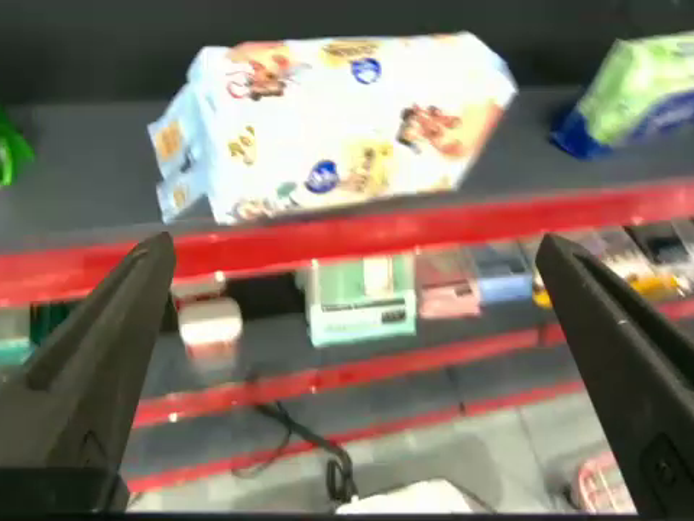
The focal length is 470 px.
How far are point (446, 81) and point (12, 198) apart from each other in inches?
12.09

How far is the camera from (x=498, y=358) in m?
1.273

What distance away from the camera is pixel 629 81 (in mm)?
400

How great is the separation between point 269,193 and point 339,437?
88.9 centimetres

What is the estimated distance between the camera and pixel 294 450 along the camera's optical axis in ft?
3.369

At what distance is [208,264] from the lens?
354mm

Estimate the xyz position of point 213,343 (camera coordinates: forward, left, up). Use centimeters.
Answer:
(65.8, 19.0, -11.7)

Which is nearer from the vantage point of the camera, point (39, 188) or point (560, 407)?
point (39, 188)

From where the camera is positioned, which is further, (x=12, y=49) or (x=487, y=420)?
(x=487, y=420)

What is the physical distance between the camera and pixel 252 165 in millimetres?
286

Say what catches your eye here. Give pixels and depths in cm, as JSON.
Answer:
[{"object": "white cartoon wipes pack", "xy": [331, 123], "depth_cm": 28.9}]

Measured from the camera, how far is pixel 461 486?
1.203 m

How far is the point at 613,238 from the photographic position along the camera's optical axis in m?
0.921

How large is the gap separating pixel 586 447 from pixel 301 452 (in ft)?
2.700

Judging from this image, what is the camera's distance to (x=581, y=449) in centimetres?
133.2

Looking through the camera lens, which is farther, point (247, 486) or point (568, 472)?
point (568, 472)

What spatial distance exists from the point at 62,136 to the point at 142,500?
866mm

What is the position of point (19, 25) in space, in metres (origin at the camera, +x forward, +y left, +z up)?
(0.422, 0.301, 0.216)
